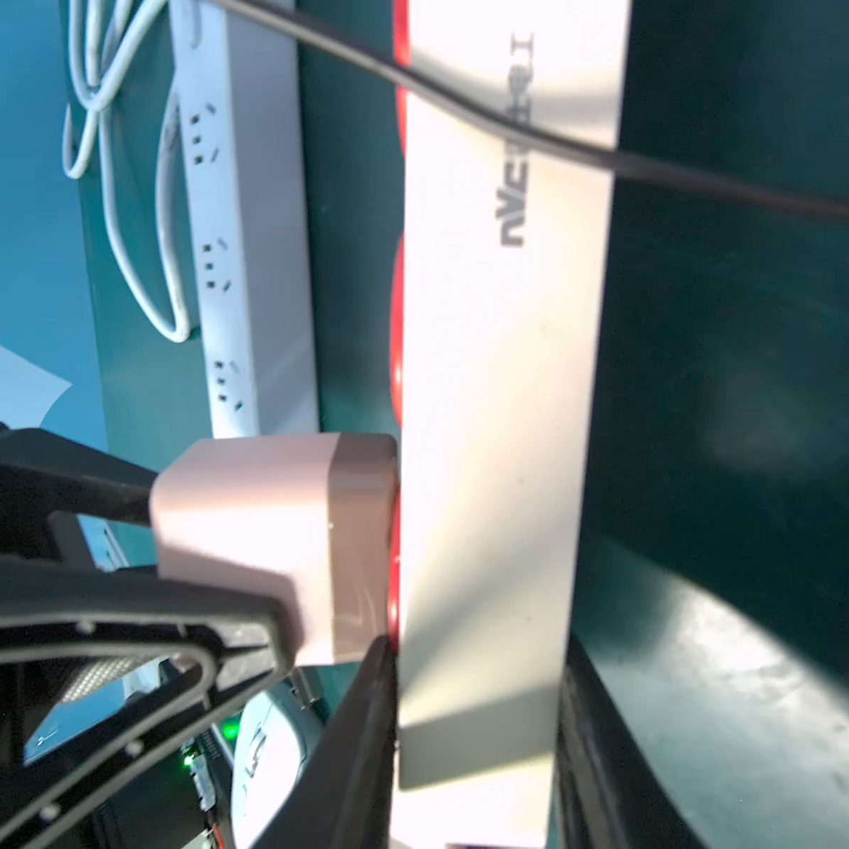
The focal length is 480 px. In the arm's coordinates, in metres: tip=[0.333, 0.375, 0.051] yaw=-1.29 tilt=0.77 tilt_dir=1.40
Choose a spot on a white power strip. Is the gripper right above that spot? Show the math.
White power strip: at (242, 257)
Spot straight below the gripper: (466, 676)
Gap right in the picture ≈ -0.104 m
Gap up in the picture ≈ 0.085 m
Picture right, in the arm's axes = (cos(yaw), sin(yaw)) = (cos(-1.29), sin(-1.29)) = (0.277, -0.961)
Picture up, in the arm's axes = (-sin(yaw), cos(yaw)) = (0.961, 0.277)
Move = gap right × picture right + gap up × picture up = -0.104 × (0.277, -0.961) + 0.085 × (0.961, 0.277) = (0.053, 0.123) m
Target = tip + move = (0.333, 0.375) + (0.053, 0.123) = (0.386, 0.498) m
Length of the move = √(0.053² + 0.123²) = 0.134 m
Lined up (within 0.02 m)? 0.134 ≥ 0.02, so no
